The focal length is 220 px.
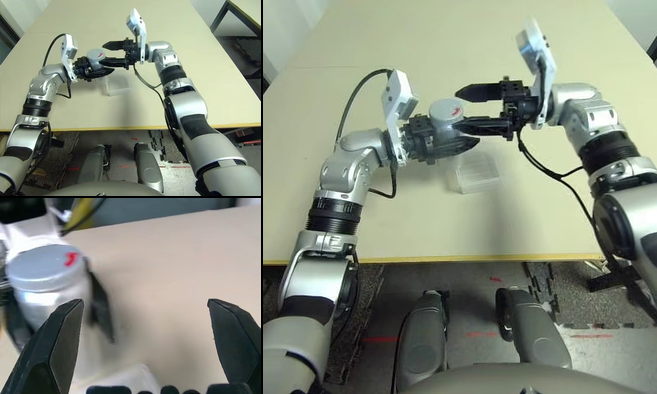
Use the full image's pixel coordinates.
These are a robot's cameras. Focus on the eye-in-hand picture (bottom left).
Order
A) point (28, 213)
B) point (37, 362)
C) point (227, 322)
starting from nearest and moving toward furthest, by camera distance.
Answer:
point (37, 362) → point (227, 322) → point (28, 213)

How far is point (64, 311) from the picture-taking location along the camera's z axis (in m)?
0.10

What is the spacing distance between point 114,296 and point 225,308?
0.28 m

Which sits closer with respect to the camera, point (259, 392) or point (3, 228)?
point (259, 392)

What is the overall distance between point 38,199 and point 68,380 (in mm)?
116

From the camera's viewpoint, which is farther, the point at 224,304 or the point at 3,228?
the point at 3,228

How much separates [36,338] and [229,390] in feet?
0.23

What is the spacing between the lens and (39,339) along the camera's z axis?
3.26 inches

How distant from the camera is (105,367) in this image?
267 mm

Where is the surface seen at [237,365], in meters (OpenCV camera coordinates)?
(0.044, 0.029, 0.089)

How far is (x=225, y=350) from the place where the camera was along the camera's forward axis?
0.10 m

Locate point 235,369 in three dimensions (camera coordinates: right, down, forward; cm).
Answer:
(4.5, 3.1, 9.1)

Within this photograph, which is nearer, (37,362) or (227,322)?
(37,362)

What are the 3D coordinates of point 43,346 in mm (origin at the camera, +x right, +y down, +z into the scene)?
(-32, 19, 79)

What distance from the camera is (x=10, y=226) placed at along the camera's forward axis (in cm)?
15.0

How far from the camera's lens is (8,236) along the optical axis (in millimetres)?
159

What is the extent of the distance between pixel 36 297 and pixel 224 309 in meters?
0.11

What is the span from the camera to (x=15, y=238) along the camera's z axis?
16.1 cm

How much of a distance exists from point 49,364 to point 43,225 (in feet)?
0.40

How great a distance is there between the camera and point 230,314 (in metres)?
0.10

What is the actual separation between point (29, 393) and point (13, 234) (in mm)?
131

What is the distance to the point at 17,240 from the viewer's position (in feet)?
0.53

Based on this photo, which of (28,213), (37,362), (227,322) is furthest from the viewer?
(28,213)
